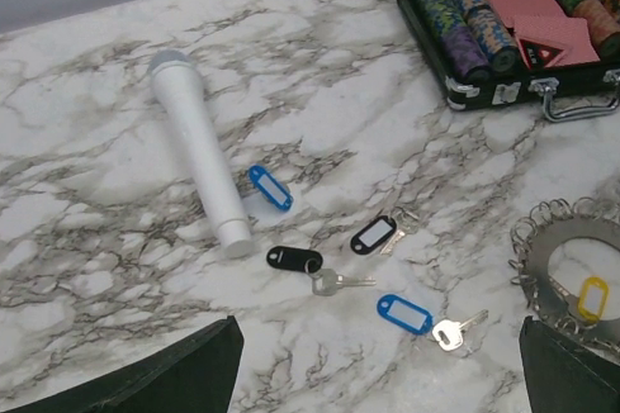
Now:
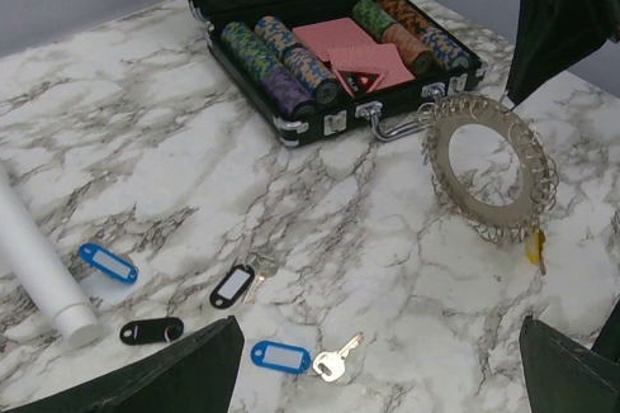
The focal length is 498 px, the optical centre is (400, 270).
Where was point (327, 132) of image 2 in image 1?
[496, 101]
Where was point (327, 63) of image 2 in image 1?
[511, 30]
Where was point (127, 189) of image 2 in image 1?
[297, 122]
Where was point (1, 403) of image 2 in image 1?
[164, 290]
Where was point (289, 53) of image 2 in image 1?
[475, 14]
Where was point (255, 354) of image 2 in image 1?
[381, 305]
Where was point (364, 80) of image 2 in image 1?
[545, 53]
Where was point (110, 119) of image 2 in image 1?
[295, 53]
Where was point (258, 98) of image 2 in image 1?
[434, 54]
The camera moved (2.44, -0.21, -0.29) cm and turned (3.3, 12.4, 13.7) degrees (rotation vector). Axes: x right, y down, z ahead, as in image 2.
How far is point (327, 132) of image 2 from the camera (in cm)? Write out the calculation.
Match in image 1: (496, 101)
Lens distortion: small
Corrected for the turn = (496, 101) rotated by (-3.3, -12.4, -13.7) degrees = (349, 129)
Shift in x = 349 − 327 = 22 px
Pixels from centre = 349 − 400 = -51 px
Depth = (focal length × move right − pixels from centre × move ahead) / shift = (498 × 2.44 − (-51) × (-0.29)) / 22 = (1215.12 − 14.79) / 22 = 1200.33 / 22 = 54.6 cm
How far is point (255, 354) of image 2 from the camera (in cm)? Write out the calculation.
Match in image 1: (381, 305)
Lens distortion: small
Corrected for the turn = (381, 305) rotated by (-3.3, -12.4, -13.7) degrees = (284, 352)
Shift in x = 284 − 255 = 29 px
Pixels from centre = 284 − 400 = -116 px
Depth = (focal length × move right − pixels from centre × move ahead) / shift = (498 × 2.44 − (-116) × (-0.29)) / 29 = (1215.12 − 33.64) / 29 = 1181.48 / 29 = 40.7 cm
